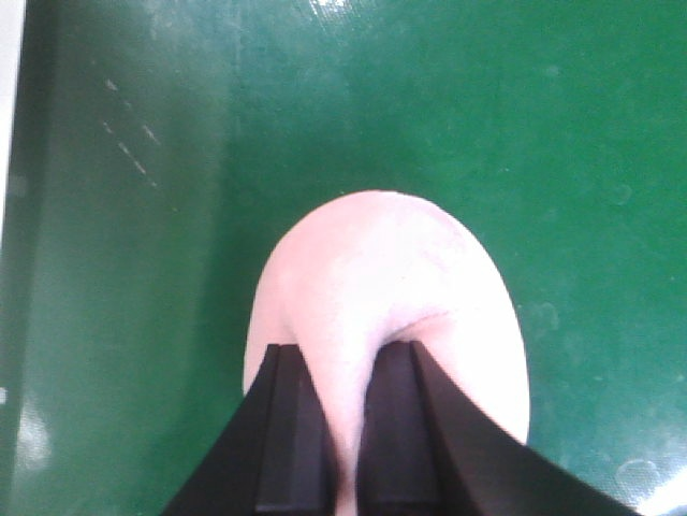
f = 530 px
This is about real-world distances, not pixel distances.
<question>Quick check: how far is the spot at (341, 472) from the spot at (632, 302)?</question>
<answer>Roughly 131 mm in a straight line.</answer>
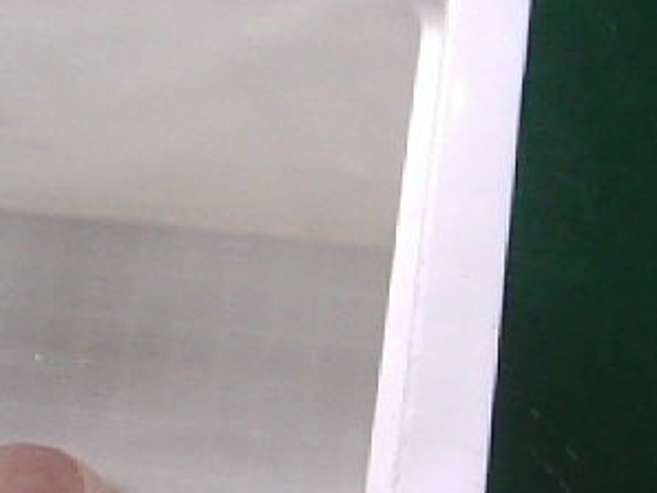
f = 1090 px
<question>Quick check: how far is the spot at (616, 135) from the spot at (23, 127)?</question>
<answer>Roughly 218 mm in a straight line.</answer>
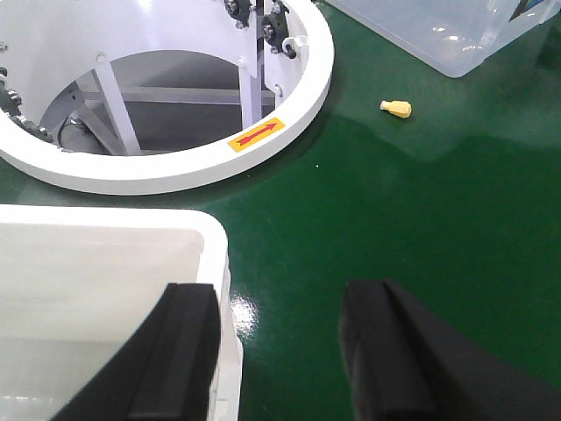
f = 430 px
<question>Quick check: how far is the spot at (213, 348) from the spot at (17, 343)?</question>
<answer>Roughly 402 mm in a straight line.</answer>
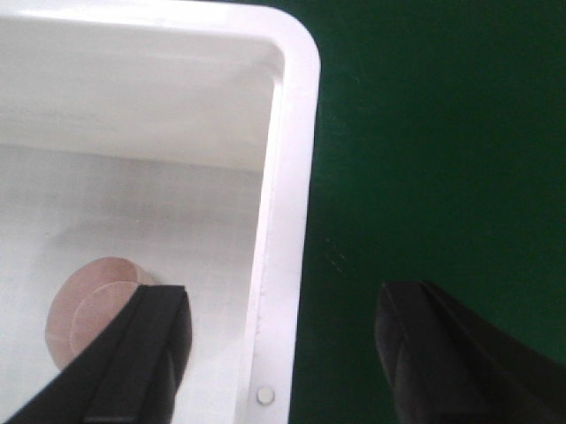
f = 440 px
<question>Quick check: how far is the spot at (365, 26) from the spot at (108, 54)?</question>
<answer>Roughly 292 mm in a straight line.</answer>
